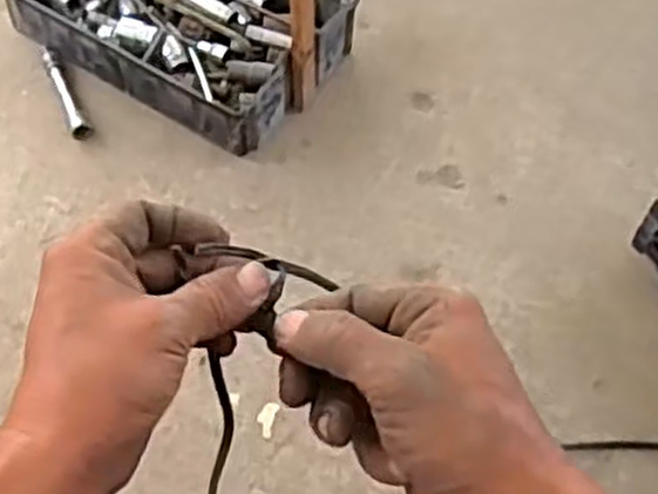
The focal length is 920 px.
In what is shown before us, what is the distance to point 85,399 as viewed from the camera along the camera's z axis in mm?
342

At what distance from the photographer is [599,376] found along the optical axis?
31.78 inches

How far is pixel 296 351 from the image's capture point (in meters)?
0.382

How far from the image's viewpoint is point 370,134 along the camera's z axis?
934mm

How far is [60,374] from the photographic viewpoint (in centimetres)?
34.6

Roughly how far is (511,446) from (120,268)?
167mm

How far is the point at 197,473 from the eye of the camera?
74.4 centimetres

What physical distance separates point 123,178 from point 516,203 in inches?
14.94

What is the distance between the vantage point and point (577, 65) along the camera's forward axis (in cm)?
97.7

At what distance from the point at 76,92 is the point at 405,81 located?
34.6 centimetres

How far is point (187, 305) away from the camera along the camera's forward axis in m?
0.372

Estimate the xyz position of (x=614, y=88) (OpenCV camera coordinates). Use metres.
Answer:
(0.290, -0.165, 0.962)

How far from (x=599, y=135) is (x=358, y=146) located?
9.42 inches

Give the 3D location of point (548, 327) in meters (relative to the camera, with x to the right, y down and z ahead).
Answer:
(0.187, 0.067, 0.831)

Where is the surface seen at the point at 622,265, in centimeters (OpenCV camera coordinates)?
(25.9, 1.3, 85.8)

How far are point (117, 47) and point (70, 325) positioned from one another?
24.11 inches

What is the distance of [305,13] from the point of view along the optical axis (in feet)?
2.772
